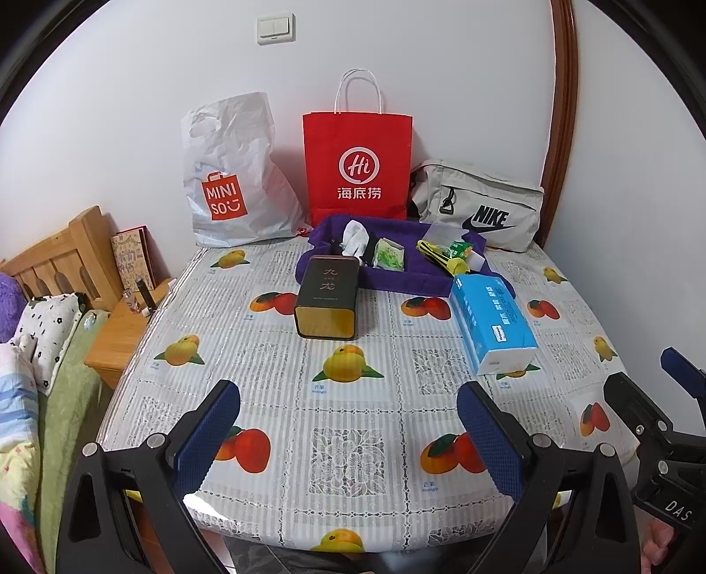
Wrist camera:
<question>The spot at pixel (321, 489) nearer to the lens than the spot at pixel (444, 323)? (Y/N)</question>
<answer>Y</answer>
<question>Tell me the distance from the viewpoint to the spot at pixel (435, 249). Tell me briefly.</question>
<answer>Depth: 19.0 inches.</answer>
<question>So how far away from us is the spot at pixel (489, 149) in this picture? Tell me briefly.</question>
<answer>23.2 inches, roughly.</answer>
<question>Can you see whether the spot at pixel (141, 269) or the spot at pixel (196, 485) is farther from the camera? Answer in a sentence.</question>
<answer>That's the spot at pixel (141, 269).</answer>
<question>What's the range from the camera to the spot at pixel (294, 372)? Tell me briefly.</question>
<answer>Depth: 13.2 inches.</answer>
